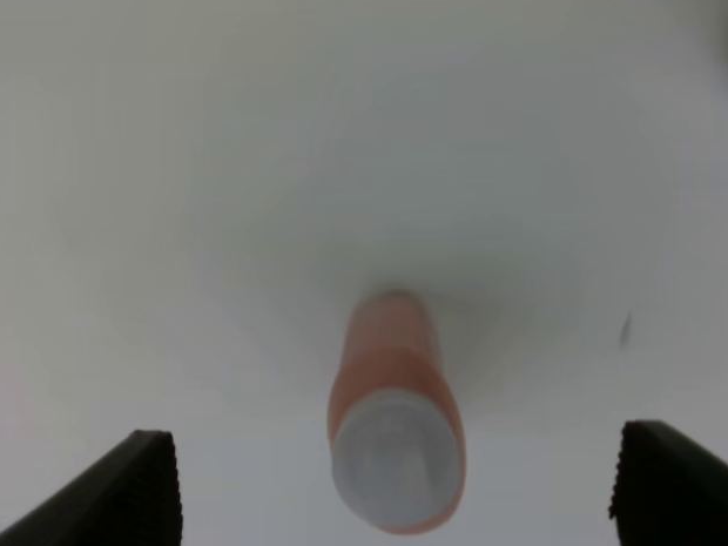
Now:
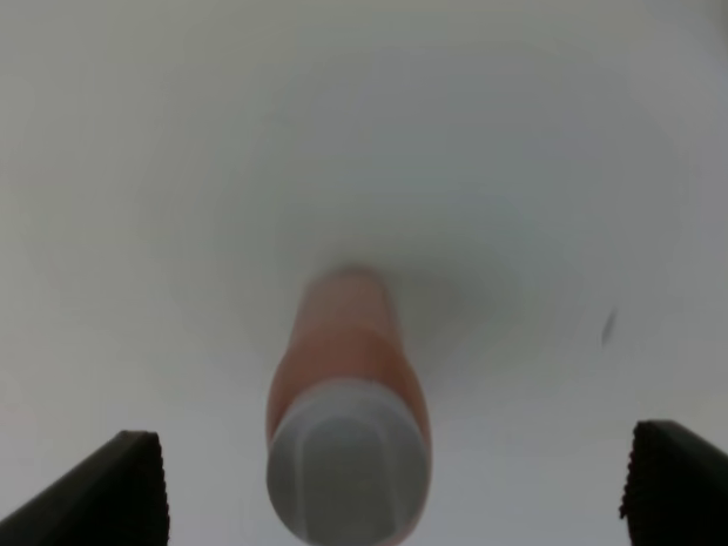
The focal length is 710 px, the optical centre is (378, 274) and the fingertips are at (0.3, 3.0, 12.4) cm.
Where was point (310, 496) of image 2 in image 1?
[367, 484]
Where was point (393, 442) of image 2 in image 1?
[430, 440]
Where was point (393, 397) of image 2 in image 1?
[429, 404]
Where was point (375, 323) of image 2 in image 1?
[412, 341]
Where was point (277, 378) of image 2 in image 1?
[334, 391]
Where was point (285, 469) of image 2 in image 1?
[347, 464]
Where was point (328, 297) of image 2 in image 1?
[373, 316]
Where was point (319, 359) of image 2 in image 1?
[368, 375]
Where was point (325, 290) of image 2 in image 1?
[370, 309]
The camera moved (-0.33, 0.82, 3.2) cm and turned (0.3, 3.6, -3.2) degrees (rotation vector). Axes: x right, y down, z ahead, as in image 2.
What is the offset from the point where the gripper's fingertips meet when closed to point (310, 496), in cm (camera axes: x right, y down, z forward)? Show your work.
Same point in image 1: (367, 484)
Lens distortion: small
With the camera's turn undone = (367, 484) rotated by (-0.3, -3.6, 3.2) degrees = (310, 487)
Disparity in y = 487 - 496 = -9 px, too small to triangulate
Depth ≈ 12.4 cm
Right of the camera = (x - centre x) × depth / focal length = (310 - 378) × 12.4 / 710 = -1.2 cm
Down from the camera = (y - centre y) × depth / focal length = (496 - 274) × 12.4 / 710 = 3.9 cm
From the fingertips = (right, down, depth) - fingertips = (-1.2, 3.9, 12.4) - (0.3, 3.0, 12.4) = (-1.5, 0.9, 0.0) cm
Would closing now pinch that exact spot? yes
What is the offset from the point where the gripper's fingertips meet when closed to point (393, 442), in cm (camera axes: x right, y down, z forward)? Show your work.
Same point in image 1: (430, 440)
Lens distortion: small
With the camera's turn undone = (430, 440) rotated by (-0.3, -3.6, 3.2) degrees = (376, 445)
Disparity in x = 376 - 393 = -17 px
Pixels from centre = 376 - 378 = -2 px
Depth = (focal length × move right - pixels from centre × move ahead) / disparity = (710 × (-0.33) - (-2) × 3.2) / (-17) = (-234.3 - (-6.4)) / (-17) = -227.9 / (-17) = 13.4 cm
Right of the camera = (x - centre x) × depth / focal length = (393 - 378) × 13.4 / 710 = 0.3 cm
Down from the camera = (y - centre y) × depth / focal length = (442 - 274) × 13.4 / 710 = 3.2 cm
From the fingertips = (right, down, depth) - fingertips = (0.3, 3.2, 13.4) - (0.3, 3.0, 12.4) = (0.0, 0.2, 1.0) cm
Would closing now pinch that exact spot? maybe
